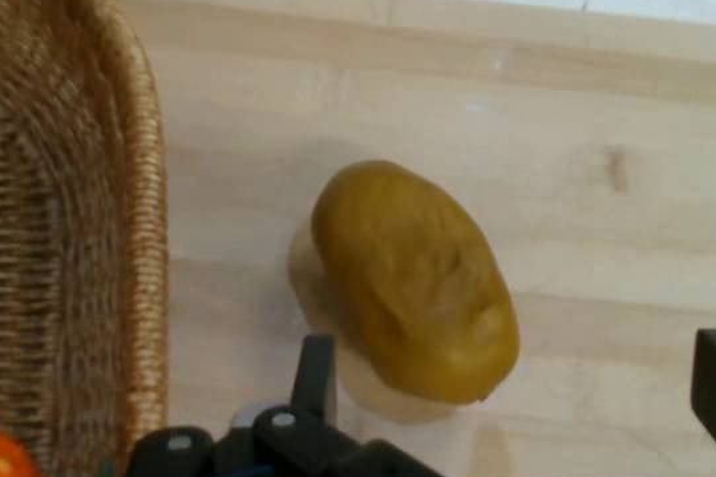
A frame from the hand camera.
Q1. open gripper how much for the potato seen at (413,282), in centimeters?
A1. I'd estimate 5.1 centimeters.

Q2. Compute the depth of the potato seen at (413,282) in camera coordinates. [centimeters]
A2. About 25.7 centimeters.

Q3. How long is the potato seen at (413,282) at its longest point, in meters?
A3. 0.092 meters end to end.

